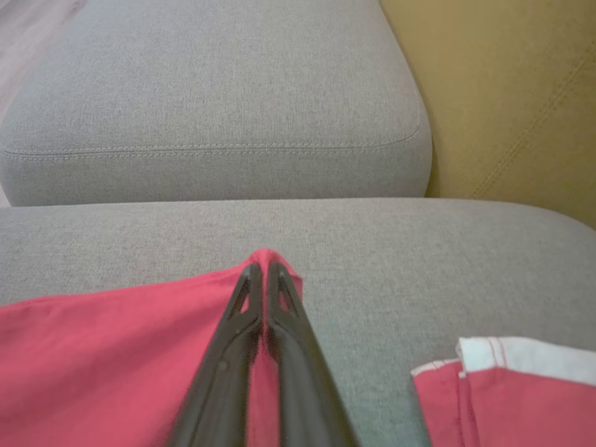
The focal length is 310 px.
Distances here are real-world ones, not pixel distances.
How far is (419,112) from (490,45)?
0.09 meters

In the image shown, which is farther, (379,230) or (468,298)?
(379,230)

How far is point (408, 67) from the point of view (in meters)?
0.43

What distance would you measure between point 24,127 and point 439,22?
51.8cm

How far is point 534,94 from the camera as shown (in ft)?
0.96

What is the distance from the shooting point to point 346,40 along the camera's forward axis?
42.6cm

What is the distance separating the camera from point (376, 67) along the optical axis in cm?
40.3

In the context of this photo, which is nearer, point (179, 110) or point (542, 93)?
point (542, 93)

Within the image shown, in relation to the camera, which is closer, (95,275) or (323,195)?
(95,275)

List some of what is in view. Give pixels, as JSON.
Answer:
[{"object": "red cloth", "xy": [49, 360]}]

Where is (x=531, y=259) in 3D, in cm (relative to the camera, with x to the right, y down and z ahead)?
(16.8, 2.7, 23.7)

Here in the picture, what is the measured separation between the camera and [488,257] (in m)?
0.23

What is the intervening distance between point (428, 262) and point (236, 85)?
0.28 m

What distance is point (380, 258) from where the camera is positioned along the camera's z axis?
0.22 metres

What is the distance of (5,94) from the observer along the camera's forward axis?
931mm

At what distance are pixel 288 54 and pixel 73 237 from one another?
32.0 cm

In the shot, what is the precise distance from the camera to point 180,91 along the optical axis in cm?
34.6

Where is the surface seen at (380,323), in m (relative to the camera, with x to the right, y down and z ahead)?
(0.049, 0.059, 0.184)
